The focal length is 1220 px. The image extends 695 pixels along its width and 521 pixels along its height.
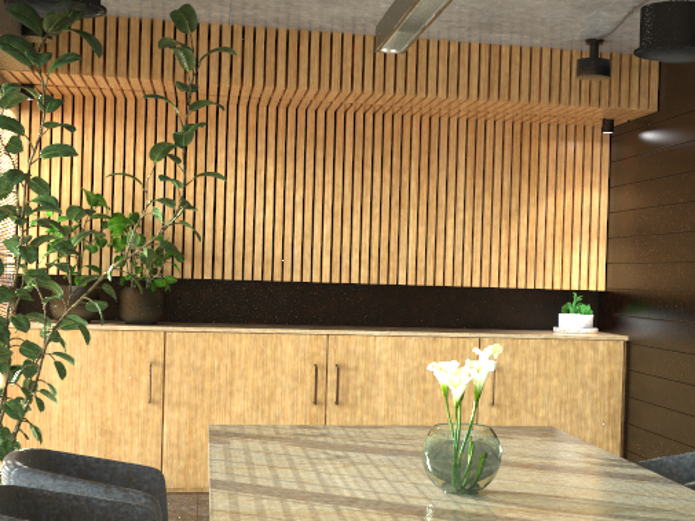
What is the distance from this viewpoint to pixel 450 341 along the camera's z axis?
971 cm

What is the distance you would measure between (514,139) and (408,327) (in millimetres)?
1853

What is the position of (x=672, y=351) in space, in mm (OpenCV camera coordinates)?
(2418, 676, 8903)

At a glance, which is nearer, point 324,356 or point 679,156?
point 679,156

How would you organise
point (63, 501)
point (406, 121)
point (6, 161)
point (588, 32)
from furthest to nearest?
point (406, 121), point (6, 161), point (588, 32), point (63, 501)

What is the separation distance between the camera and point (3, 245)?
934 cm

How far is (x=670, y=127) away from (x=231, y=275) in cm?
379

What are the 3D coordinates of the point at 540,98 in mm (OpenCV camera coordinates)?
(1478, -1247, 9301)

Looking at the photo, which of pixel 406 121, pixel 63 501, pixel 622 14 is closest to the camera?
pixel 63 501

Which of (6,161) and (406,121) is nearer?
(6,161)

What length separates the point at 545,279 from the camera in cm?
1042

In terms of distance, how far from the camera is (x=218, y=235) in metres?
10.1

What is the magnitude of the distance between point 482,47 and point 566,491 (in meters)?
5.35

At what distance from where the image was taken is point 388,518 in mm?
3930

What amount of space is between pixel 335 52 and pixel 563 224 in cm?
269

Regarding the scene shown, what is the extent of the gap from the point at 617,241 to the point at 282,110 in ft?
9.87

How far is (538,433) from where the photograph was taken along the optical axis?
6.16 meters

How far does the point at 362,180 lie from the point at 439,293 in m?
1.17

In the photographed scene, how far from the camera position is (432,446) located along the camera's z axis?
436 cm

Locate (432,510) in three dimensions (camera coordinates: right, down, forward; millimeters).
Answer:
(287, 842, 4076)

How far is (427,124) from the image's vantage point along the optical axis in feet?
33.9

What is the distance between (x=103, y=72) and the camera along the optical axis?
9.00m

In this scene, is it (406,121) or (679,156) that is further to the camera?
(406,121)
